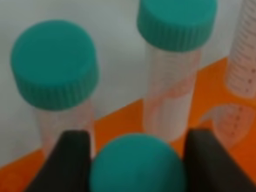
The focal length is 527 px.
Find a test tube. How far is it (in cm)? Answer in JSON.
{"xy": [137, 185], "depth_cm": 10.6}
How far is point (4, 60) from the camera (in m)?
0.27
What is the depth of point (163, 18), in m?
0.13
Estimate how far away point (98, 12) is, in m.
0.29
